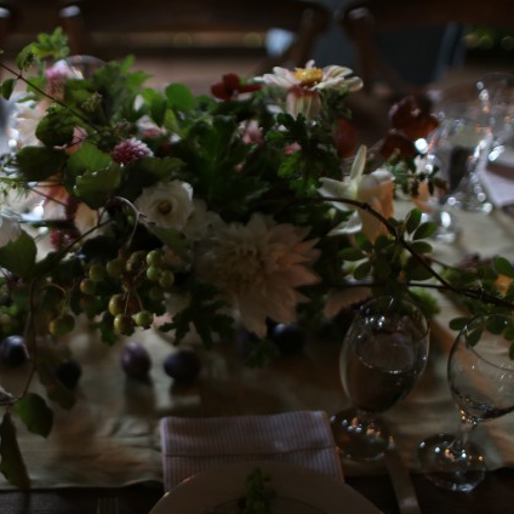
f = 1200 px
Operator: Measure the width of the water glass at pixel <378, 372> from the image.
Robot: 8 cm.
Operator: Could you tell me how long the water glass at pixel <378, 372> is in the real world?
Robot: 16 cm.
Operator: What's the depth of the wine glass at pixel <483, 393> in this frame?
Robot: 114 cm.
Operator: What's the z-distance of the silver knife at pixel <407, 507> from the camera?
Robot: 114 cm.
